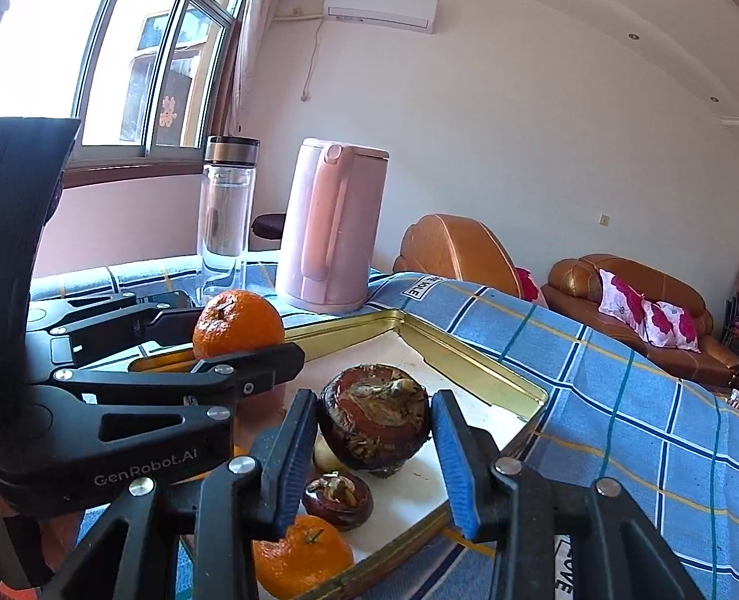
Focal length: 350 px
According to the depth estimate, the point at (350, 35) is 200cm from the camera.
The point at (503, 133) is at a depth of 221cm.
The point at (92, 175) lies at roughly 94cm from the camera.
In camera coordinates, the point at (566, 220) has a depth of 238cm.
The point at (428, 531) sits 15cm from the camera.
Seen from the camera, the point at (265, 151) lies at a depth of 235cm.
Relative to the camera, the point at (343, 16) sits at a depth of 189cm.
